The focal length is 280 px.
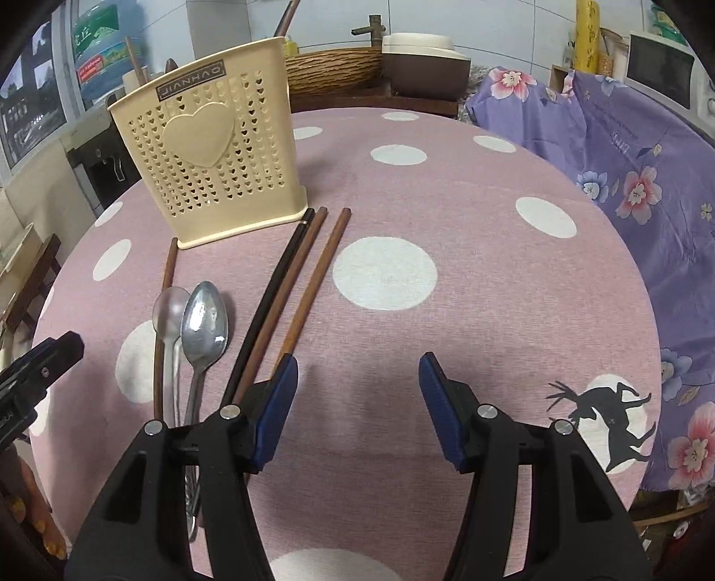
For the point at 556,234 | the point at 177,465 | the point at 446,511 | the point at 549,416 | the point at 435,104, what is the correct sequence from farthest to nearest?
1. the point at 435,104
2. the point at 556,234
3. the point at 549,416
4. the point at 446,511
5. the point at 177,465

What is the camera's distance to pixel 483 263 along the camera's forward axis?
18.6 cm

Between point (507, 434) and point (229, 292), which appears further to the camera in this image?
point (229, 292)

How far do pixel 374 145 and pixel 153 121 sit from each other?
0.914ft

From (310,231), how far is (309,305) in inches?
2.72

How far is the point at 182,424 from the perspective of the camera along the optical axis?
0.120 meters

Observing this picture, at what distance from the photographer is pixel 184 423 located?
0.120m

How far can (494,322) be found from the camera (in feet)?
0.503

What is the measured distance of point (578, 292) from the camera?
0.161 m

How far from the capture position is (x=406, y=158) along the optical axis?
0.994 feet

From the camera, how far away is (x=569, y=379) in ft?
0.399

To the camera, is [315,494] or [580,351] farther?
[580,351]

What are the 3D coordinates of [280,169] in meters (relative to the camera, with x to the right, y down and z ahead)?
(-0.060, -0.092, 0.193)

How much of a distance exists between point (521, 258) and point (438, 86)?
1.931 ft

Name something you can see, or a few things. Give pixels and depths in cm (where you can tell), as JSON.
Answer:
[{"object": "purple floral cloth", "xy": [626, 178]}, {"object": "black chopstick", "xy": [271, 294], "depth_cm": 17.3}]

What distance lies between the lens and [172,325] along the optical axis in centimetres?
15.7

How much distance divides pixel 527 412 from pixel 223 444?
0.140 meters

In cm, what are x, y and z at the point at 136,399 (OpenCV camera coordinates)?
(-14.8, 7.4, 12.7)
